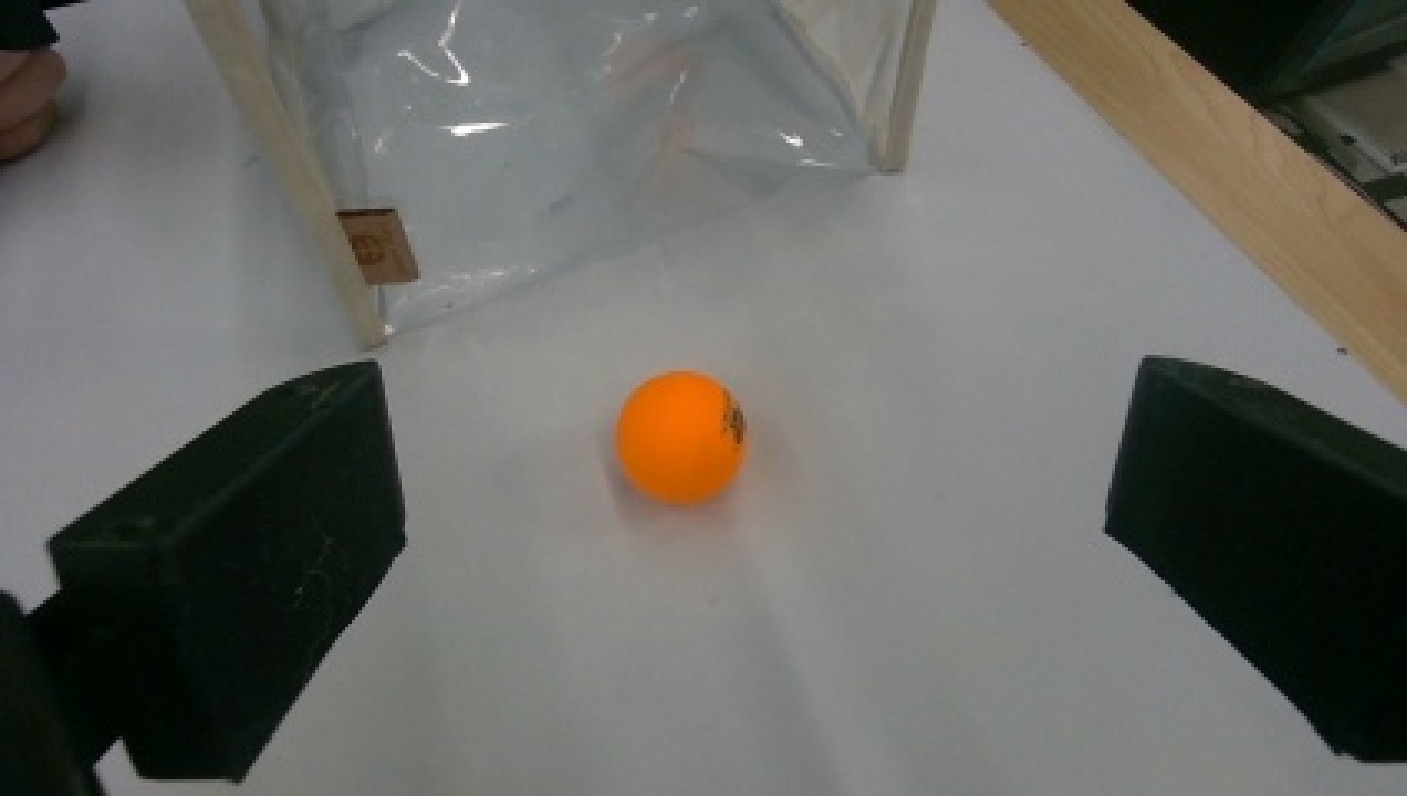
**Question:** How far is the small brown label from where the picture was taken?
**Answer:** about 0.231 metres

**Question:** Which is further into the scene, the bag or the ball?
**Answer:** the bag

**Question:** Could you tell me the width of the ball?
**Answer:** about 0.039 metres

